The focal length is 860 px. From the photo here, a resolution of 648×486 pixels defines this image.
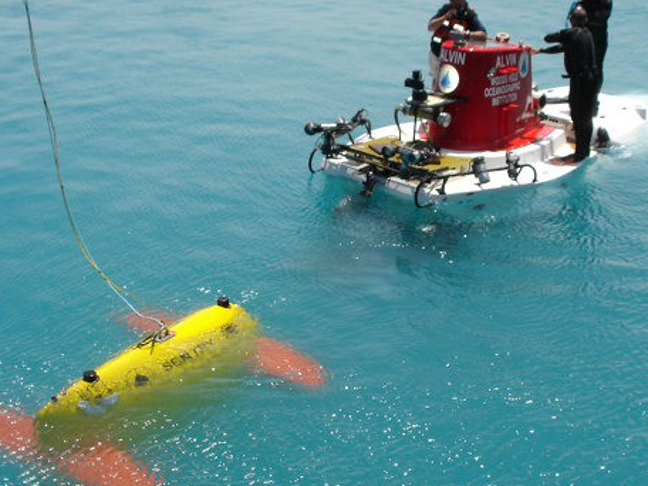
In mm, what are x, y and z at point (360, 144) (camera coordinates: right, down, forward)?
(648, -1765, 15465)

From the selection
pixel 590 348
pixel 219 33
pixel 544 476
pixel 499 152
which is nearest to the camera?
pixel 544 476

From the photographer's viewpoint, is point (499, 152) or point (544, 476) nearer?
point (544, 476)

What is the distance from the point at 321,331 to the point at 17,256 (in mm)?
5373

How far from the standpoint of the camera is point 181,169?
1626 centimetres

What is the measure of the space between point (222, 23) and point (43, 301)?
578 inches

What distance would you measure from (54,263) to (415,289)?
5.57m

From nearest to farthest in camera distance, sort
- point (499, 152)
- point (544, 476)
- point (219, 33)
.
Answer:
point (544, 476), point (499, 152), point (219, 33)

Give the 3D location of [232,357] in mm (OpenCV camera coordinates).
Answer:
(-1131, 1413, 10578)

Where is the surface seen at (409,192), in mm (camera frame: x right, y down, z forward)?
(1419, -830, 14237)

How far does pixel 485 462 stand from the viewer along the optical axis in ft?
29.5

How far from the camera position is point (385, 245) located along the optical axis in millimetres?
13508

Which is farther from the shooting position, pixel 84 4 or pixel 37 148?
pixel 84 4

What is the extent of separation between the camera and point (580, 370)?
10.4 meters

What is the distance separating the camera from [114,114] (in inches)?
742

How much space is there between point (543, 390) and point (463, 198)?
5.08 m

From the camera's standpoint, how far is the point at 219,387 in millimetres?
10186

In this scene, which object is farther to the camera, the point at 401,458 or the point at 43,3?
the point at 43,3

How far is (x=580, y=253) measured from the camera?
13.1 meters

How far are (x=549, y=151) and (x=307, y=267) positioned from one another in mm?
5746

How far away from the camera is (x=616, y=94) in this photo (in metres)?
19.4

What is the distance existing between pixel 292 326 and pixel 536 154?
6.65m

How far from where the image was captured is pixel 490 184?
14.6 m
